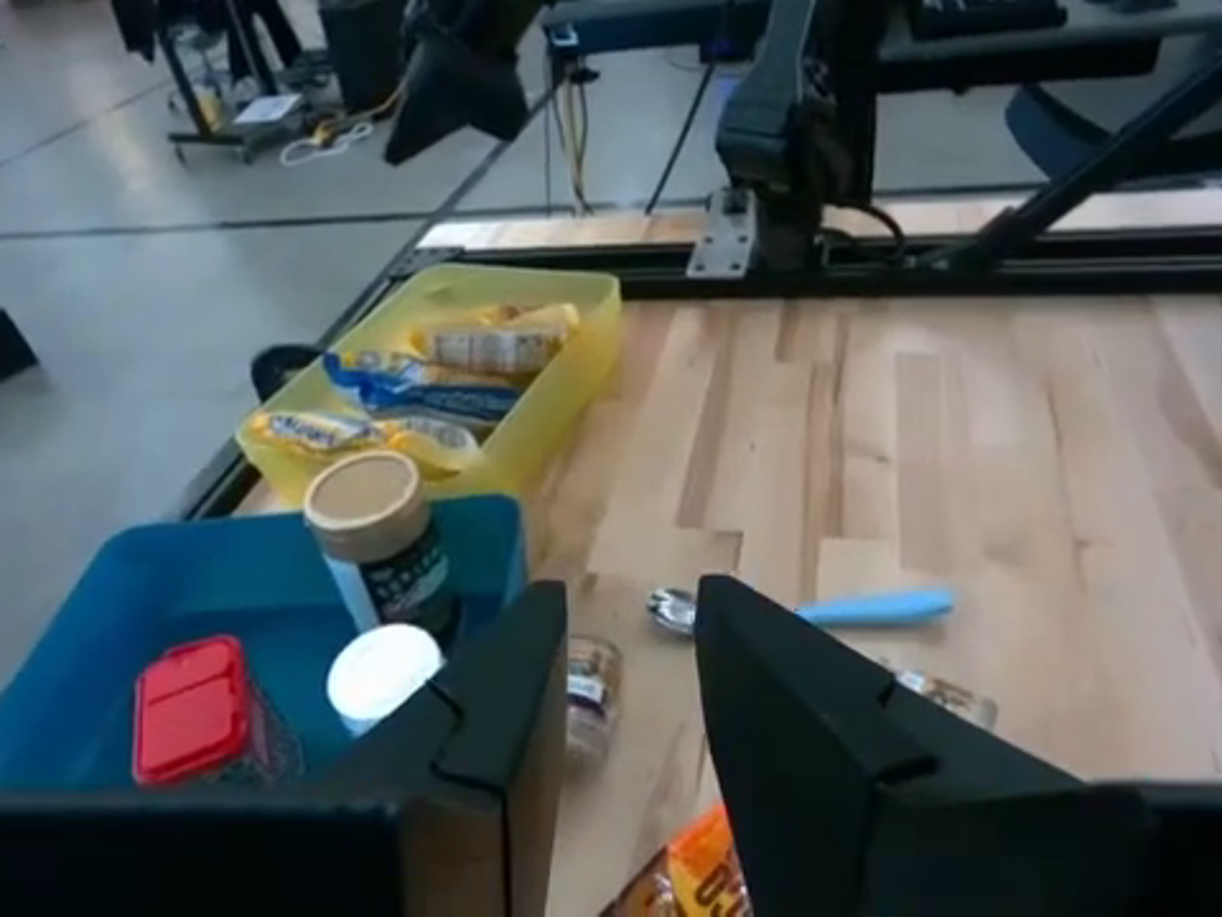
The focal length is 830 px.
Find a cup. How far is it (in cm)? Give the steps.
Location: (367, 518)
Edges: (331, 574), (435, 540)
Span in the image = √((435 − 331)² + (574 − 540)²) = 109 px
Real span ≈ 5.3 cm
Distance = focal length × real span ÷ span in the image = 830 × 5.3 ÷ 109 = 40.4 cm
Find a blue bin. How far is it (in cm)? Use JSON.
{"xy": [120, 648], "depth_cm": 47.9}
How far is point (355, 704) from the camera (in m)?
0.307
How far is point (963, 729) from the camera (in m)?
0.066
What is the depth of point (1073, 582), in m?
0.425
